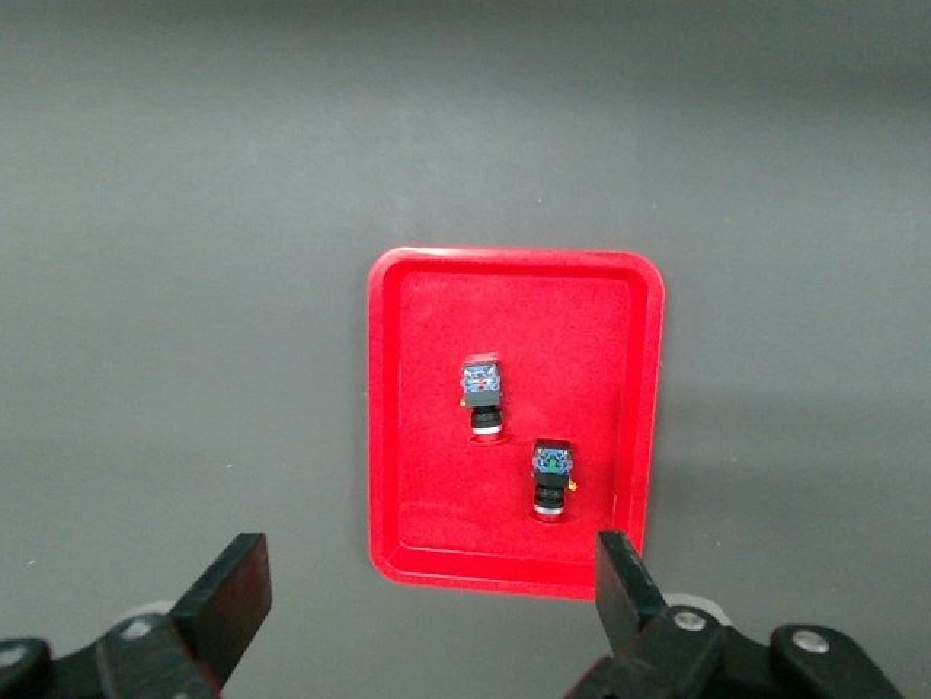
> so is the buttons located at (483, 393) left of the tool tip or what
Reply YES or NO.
NO
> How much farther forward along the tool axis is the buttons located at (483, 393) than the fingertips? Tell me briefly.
Estimated 36.0 cm.
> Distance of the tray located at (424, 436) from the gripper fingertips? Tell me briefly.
The tray located at (424, 436) is 40.2 cm away.
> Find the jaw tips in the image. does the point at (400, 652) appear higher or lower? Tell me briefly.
In the image, the point at (400, 652) appears lower than the jaw tips.
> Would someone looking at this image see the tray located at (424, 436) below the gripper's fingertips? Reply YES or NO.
NO.
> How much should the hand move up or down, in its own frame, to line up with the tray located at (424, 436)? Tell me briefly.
The gripper should go 5.3 cm down.
